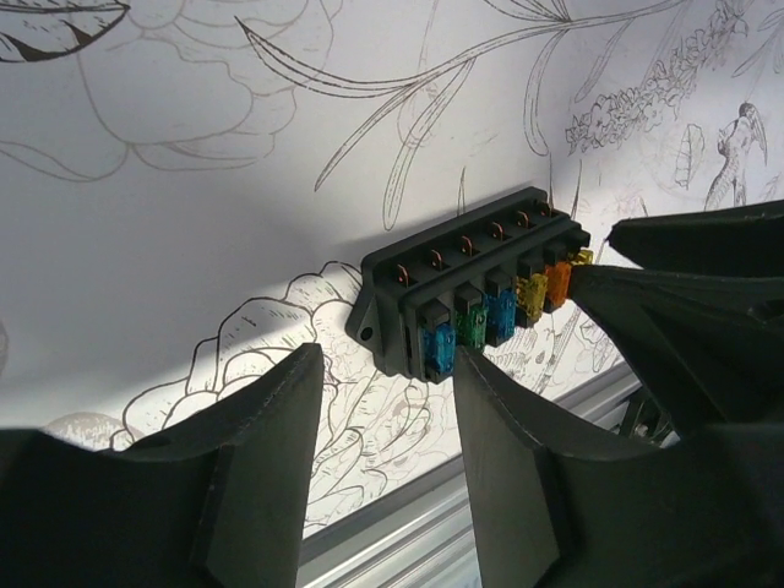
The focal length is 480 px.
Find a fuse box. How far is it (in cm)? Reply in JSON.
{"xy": [474, 278], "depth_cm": 16.8}
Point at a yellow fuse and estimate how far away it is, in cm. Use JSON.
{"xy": [532, 290], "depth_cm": 18.3}
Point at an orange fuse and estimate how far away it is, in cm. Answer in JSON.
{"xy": [559, 272], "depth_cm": 18.6}
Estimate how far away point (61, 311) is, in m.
0.117
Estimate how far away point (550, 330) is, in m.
0.274
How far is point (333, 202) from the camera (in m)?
0.153
